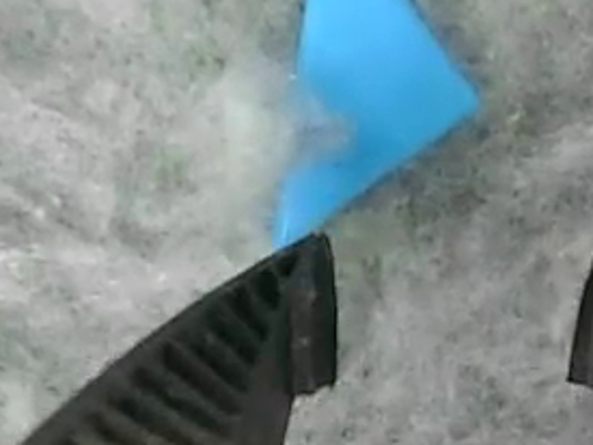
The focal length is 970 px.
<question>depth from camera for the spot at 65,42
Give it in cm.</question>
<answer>About 13.4 centimeters</answer>
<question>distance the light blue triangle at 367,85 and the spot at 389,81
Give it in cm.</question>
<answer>About 0.3 centimeters</answer>
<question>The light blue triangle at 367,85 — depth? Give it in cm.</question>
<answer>About 12.7 centimeters</answer>
